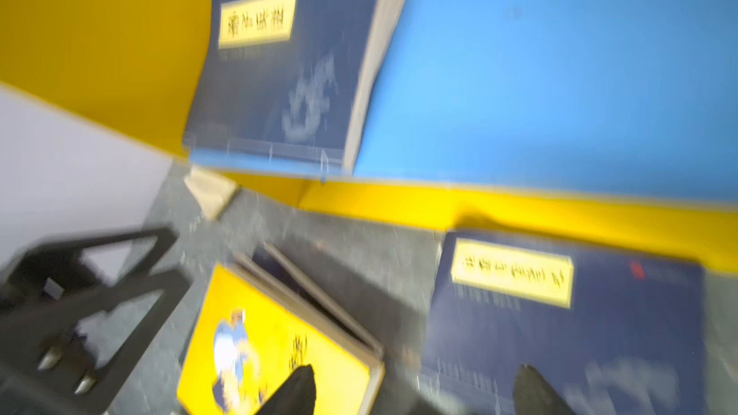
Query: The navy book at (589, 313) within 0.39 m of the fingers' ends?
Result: yes
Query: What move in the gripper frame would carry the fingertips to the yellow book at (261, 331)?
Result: left 0.141 m / down 0.137 m / forward 0.148 m
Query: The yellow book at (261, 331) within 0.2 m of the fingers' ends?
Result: no
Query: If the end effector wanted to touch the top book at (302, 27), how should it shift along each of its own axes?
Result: left 0.073 m / up 0.101 m / forward 0.181 m
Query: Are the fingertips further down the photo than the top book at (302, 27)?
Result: yes
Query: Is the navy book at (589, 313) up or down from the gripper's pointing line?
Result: down
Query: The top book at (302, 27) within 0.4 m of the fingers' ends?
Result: yes
